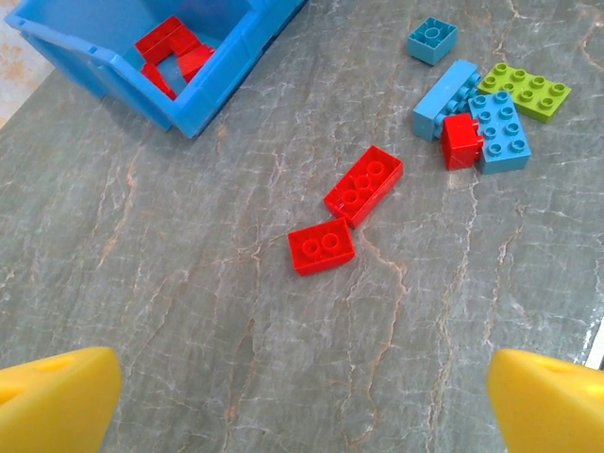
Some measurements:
Question: After rotating the image 180 degrees, would the red lego at [376, 172] be shown lower than the yellow-green lego at [538, 96]?
Answer: no

Question: To tow the yellow-green lego at [538, 96] over to the red lego at [376, 172], which way should the robot drag it, left or right?
Answer: left

Question: If the picture were rotated 270 degrees clockwise, would the red lego at [376, 172] appear above or below the yellow-green lego at [538, 96]?
Answer: below

